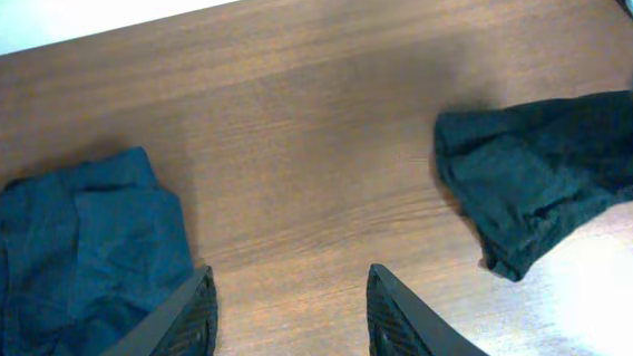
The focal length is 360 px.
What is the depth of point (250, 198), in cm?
52.1
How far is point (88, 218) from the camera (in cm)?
46.8
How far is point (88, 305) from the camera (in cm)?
46.5
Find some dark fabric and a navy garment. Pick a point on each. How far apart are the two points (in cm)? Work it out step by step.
Dark fabric: at (544, 161), depth ≈ 47.4 cm
Navy garment: at (90, 262), depth ≈ 47.1 cm
Gap in the image plane ≈ 61.2 cm
Depth gap = 47.4 - 47.1 = 0.3 cm
Total distance = √(gap in the image plane² + depth gap²) = √(61.2² + 0.3²) = 61.2 cm
